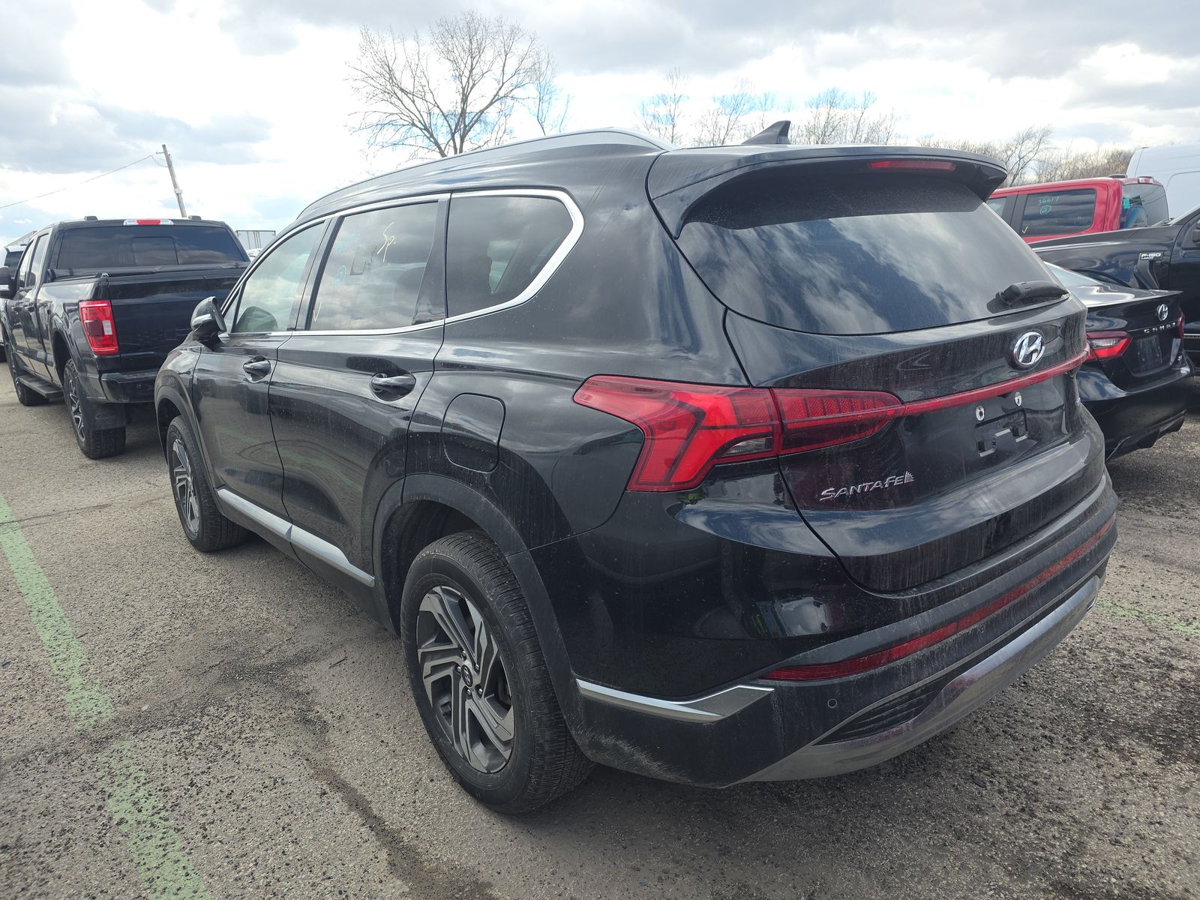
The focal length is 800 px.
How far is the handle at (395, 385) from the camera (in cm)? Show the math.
Edge pixels: (369, 384), (415, 385)
True size ≈ 11.6 cm
Size in pixels = √((415 − 369)² + (385 − 384)²) = 46 px
Distance from the camera = focal length × true size / size in pixels = 800 × 11.6 / 46 = 201.7 cm
